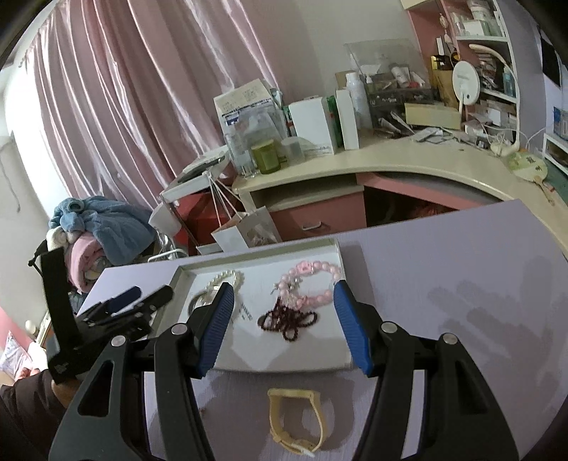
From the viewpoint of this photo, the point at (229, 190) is 643 millimetres away.
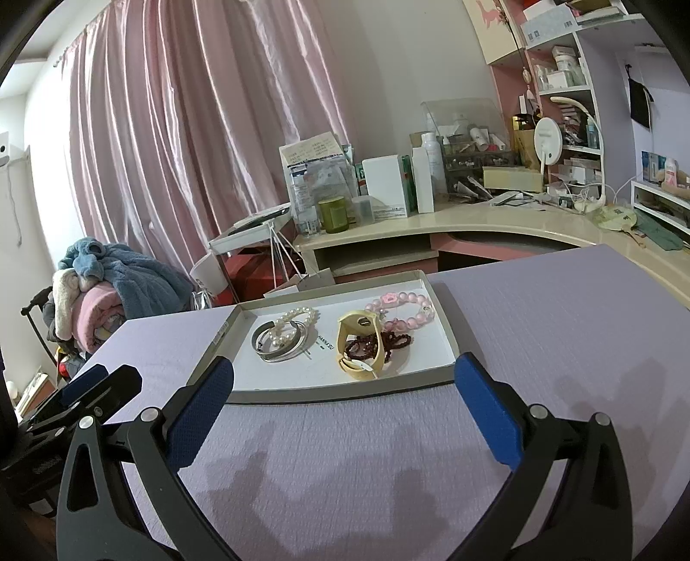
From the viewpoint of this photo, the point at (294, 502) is 149 millimetres away.
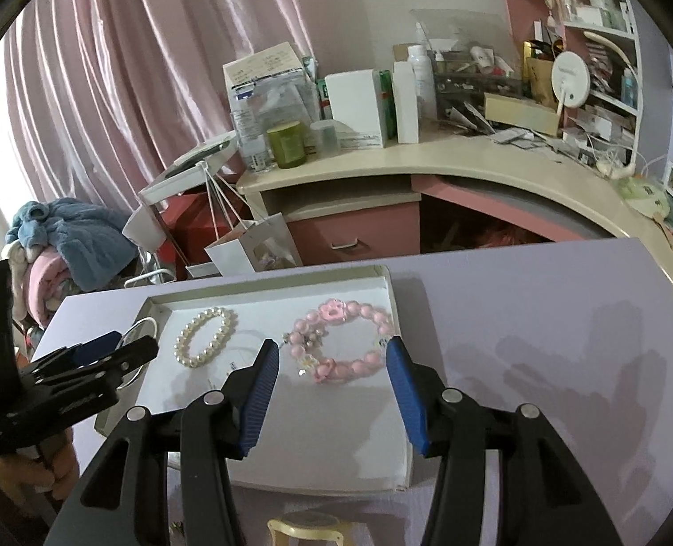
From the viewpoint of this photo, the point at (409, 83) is 473 millimetres away.
